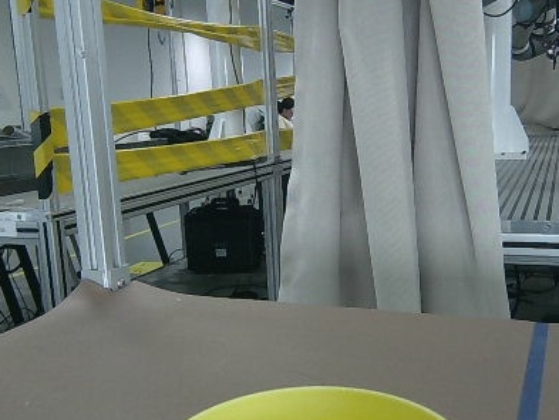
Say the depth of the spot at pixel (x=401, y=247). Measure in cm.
101.6
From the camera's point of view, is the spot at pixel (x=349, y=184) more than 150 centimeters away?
no
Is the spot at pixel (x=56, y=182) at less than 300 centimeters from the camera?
yes
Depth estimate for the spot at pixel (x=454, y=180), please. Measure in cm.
101.2
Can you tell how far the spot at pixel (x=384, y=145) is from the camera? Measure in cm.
101.2
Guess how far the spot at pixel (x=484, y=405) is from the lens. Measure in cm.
36.9
